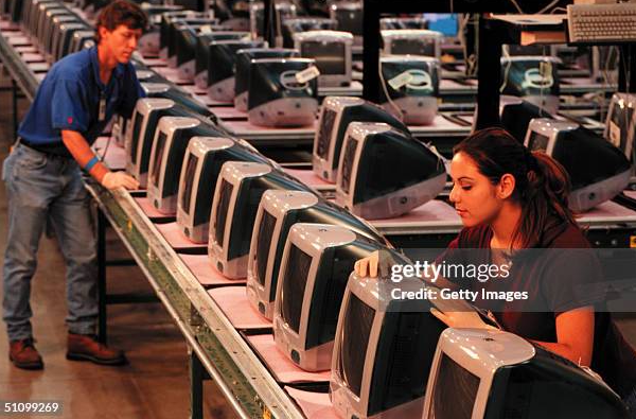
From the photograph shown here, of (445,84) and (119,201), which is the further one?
(445,84)

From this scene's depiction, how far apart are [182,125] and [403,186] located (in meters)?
0.86

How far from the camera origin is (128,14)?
5610mm

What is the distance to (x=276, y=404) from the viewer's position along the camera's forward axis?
132 inches

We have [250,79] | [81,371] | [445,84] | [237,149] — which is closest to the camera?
[237,149]

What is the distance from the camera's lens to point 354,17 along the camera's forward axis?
12.1 metres

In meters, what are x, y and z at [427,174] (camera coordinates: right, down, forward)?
(0.41, -0.13, 5.42)

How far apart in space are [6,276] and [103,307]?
0.50m

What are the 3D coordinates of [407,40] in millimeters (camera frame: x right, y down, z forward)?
(587, -1104, 9545)

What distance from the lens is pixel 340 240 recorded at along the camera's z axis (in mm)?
3641

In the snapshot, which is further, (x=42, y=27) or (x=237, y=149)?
(x=42, y=27)

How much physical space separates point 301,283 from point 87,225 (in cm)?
239

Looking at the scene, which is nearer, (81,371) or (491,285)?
(491,285)

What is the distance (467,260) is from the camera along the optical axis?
3.52 meters

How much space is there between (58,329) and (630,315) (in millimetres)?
2639

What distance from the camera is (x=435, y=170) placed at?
5.44 metres

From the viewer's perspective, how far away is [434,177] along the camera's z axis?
17.8 feet

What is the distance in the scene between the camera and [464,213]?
129 inches

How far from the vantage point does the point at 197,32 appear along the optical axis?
362 inches

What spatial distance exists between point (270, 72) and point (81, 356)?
191 centimetres

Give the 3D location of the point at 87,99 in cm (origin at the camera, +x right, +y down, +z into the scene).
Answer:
(-90, -43, 570)

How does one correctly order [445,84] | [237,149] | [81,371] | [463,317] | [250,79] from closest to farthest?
1. [463,317]
2. [237,149]
3. [81,371]
4. [250,79]
5. [445,84]

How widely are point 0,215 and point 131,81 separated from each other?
3.18 m
